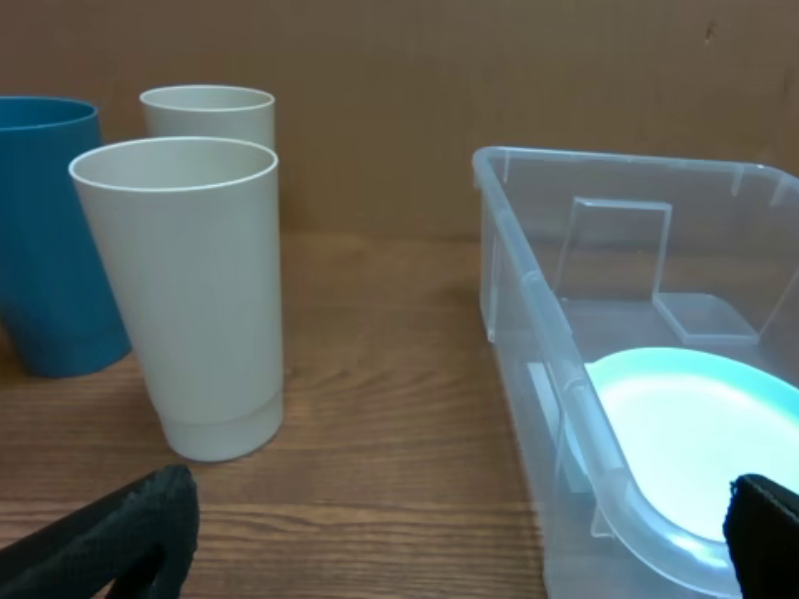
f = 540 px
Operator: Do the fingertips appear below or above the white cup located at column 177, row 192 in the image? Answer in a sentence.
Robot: The fingertips appear below the white cup located at column 177, row 192 in the image.
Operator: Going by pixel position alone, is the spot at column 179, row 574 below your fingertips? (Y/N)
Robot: Y.
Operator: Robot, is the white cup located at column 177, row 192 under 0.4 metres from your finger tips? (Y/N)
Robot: Y.
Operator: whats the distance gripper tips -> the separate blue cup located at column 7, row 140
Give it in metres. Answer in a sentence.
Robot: The gap from the gripper tips to the separate blue cup located at column 7, row 140 is around 0.322 metres.
